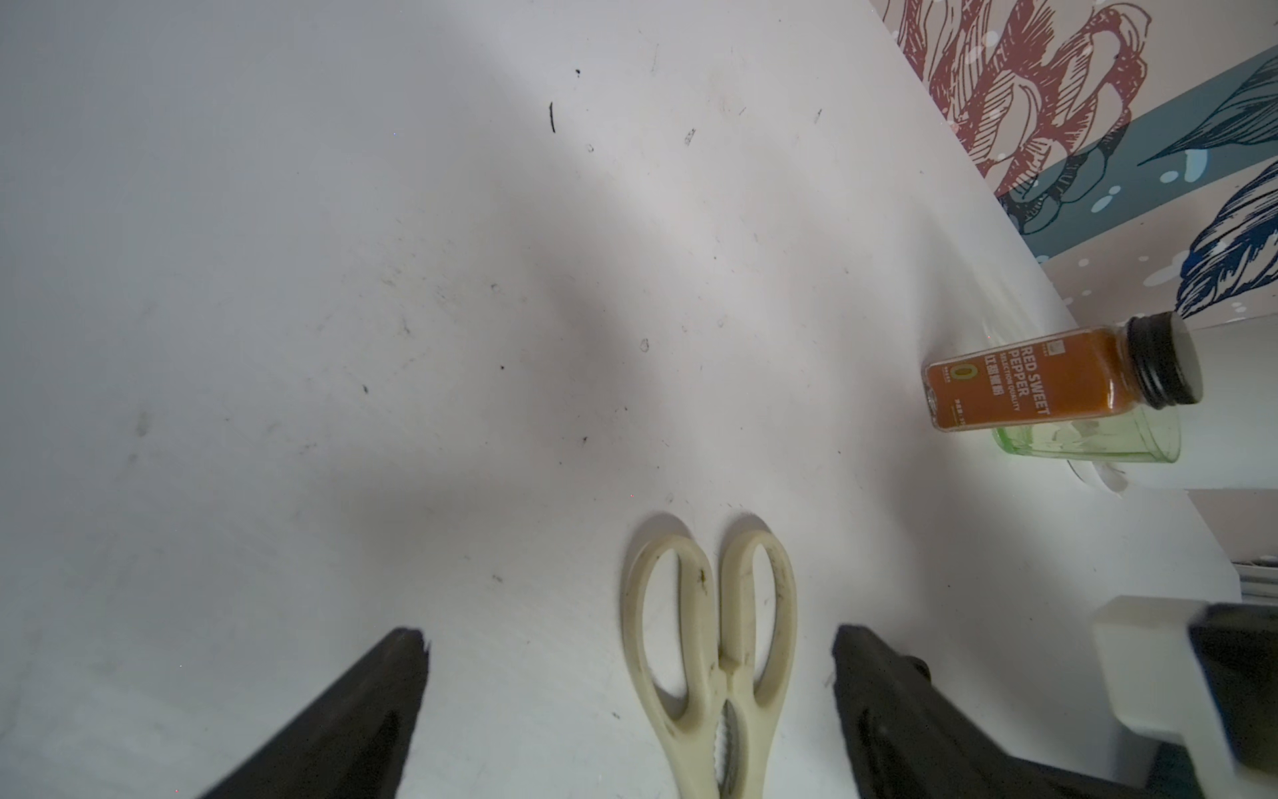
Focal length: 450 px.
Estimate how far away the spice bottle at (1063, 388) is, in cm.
22.2
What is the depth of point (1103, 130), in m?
0.382
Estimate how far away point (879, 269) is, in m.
0.293
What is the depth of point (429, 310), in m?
0.152
